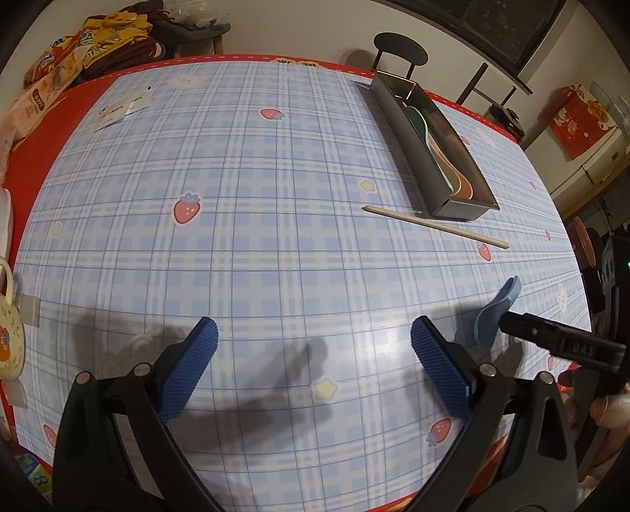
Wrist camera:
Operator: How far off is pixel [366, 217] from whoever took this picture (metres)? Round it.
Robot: 0.22 metres
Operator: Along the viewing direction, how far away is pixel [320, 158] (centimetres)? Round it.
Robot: 24 centimetres
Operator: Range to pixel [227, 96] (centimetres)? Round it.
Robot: 26 centimetres
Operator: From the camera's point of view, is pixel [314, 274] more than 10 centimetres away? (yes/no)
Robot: yes
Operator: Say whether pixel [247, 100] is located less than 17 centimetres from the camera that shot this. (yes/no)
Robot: no
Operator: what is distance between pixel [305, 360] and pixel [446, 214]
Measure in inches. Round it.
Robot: 8 inches
